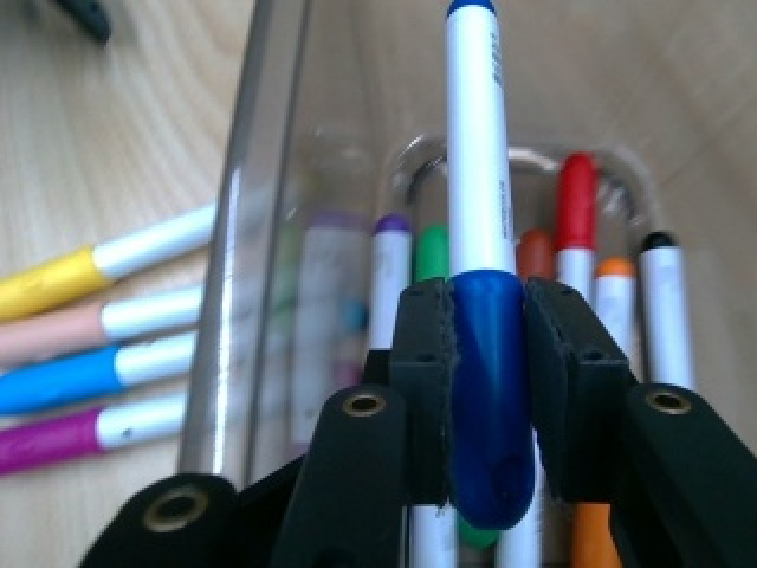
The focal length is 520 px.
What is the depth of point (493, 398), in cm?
8.9
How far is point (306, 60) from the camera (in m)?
0.098
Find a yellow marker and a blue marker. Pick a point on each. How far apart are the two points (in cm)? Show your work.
Yellow marker: at (81, 273), depth ≈ 19.2 cm
Blue marker: at (62, 382), depth ≈ 18.0 cm
Offset in the image plane ≈ 3.9 cm
Depth offset = 19.2 - 18.0 = 1.2 cm
Straight-line distance = √(offset in the image plane² + depth offset²) = √(3.9² + 1.2²) = 4.1 cm
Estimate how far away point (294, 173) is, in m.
0.094
